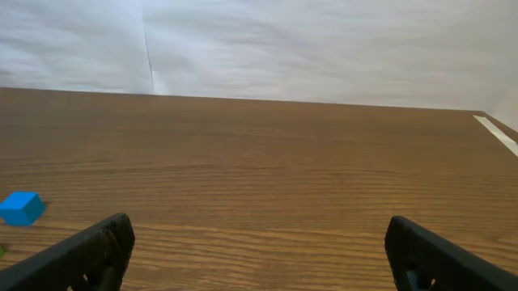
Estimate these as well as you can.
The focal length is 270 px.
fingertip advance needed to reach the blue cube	14.6 cm.
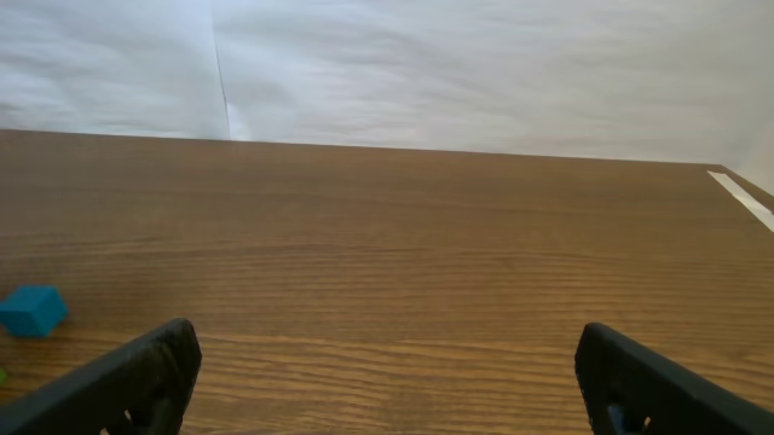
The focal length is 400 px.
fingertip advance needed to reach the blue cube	14.6 cm.
